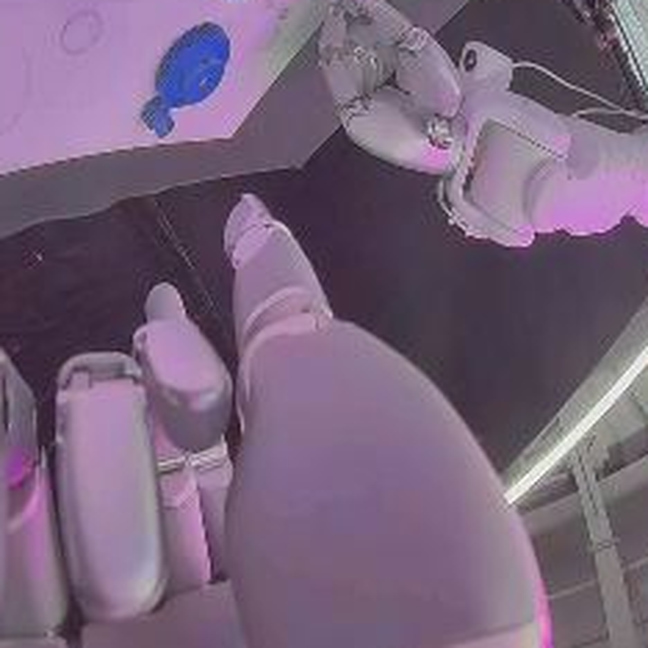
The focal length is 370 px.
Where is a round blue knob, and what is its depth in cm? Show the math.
Position in the image: (192, 70)
Edge pixels: (157, 102), (226, 33)
Size in the image = sqrt((226 - 157)^2 + (102 - 33)^2) = 98 px
Actual size ≈ 6.4 cm
Distance = focal length * actual size / size in the image = 370 * 6.4 / 98 = 24.2 cm
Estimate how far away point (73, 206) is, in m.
0.292
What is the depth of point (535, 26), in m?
0.494
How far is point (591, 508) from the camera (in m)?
1.834
